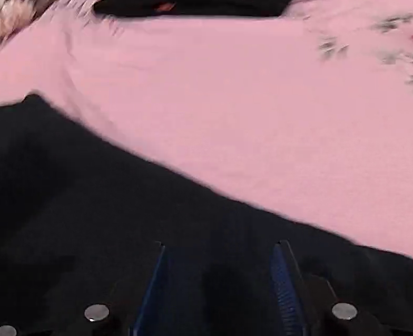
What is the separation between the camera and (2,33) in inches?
19.13

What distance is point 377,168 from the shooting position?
20.4 cm

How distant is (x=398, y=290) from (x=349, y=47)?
0.812ft

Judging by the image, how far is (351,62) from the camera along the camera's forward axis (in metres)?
0.278

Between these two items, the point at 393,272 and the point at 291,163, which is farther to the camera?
the point at 291,163

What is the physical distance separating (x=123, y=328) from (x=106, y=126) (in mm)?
233

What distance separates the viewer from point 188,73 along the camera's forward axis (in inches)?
12.27

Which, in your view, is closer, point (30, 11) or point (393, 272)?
point (393, 272)

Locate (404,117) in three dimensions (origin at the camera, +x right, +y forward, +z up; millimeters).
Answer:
(161, 227, 42)

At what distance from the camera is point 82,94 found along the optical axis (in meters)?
0.326

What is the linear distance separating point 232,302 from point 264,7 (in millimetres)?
322

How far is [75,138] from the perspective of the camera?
23.9 centimetres

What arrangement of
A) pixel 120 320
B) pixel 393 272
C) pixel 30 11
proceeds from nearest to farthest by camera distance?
pixel 120 320
pixel 393 272
pixel 30 11

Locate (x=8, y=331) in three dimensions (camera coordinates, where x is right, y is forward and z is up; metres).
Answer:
(-0.052, 0.065, -0.042)

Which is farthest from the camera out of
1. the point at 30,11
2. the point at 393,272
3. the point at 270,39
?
the point at 30,11

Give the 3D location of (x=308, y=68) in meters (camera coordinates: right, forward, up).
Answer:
(0.095, 0.283, 0.093)

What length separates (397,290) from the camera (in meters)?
0.138

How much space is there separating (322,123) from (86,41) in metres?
0.344

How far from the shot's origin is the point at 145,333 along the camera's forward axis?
0.257ft

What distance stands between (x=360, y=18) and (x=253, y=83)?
0.173 metres

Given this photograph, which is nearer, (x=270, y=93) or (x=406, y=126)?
(x=406, y=126)

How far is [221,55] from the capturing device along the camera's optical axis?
1.049ft

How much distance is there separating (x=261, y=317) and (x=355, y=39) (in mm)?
294
